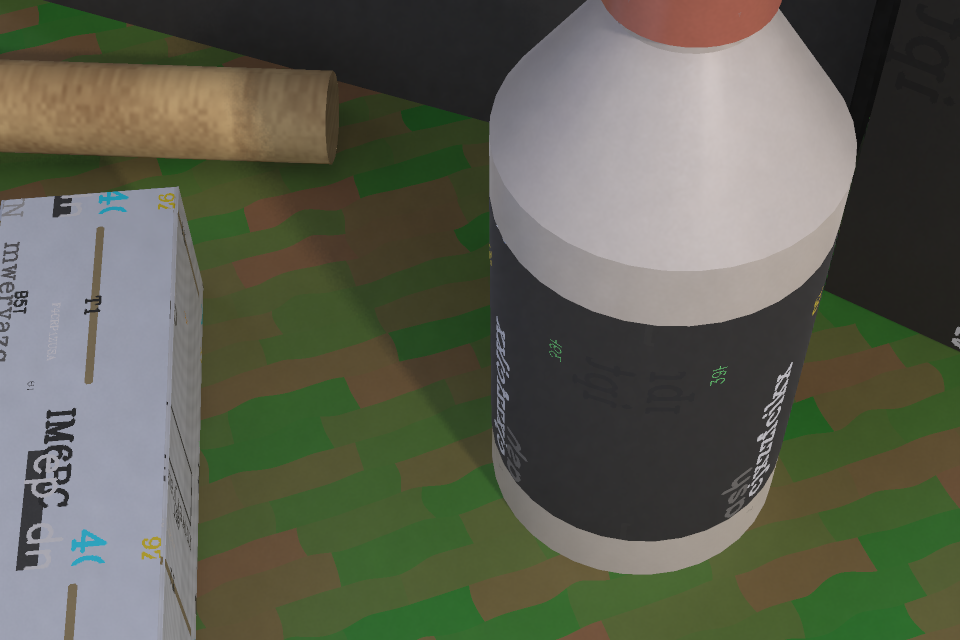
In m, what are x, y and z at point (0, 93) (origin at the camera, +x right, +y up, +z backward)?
(-0.126, 0.059, -0.398)

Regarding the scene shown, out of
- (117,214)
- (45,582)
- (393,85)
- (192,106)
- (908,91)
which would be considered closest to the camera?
(45,582)

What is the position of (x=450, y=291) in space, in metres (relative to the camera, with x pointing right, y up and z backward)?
(-0.008, 0.007, -0.387)

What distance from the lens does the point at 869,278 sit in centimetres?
37.2

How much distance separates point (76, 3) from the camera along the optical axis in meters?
0.452

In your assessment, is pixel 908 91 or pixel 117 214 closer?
pixel 908 91

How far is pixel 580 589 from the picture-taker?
1.098 feet

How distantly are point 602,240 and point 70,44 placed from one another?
24.6cm

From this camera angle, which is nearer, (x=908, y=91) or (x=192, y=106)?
(x=908, y=91)

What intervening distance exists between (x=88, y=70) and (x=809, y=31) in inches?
7.33

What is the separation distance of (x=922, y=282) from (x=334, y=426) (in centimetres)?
14.5

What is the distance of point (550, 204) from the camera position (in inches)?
10.16

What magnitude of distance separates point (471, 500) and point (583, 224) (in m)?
0.112

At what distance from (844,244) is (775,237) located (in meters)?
0.121

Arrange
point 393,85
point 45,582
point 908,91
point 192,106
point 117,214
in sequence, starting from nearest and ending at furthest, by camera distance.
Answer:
point 45,582
point 908,91
point 117,214
point 192,106
point 393,85

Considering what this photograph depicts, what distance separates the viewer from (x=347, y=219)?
0.402 m

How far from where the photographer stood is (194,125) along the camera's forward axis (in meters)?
0.397

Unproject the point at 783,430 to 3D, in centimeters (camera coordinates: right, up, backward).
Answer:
(6.4, -2.3, -32.2)

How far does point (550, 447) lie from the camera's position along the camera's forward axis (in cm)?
30.9

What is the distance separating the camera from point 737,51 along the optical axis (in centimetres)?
24.3

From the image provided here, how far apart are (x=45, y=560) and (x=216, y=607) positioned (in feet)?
0.158

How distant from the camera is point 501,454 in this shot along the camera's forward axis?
1.105 ft

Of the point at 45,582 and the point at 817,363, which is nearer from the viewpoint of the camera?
the point at 45,582
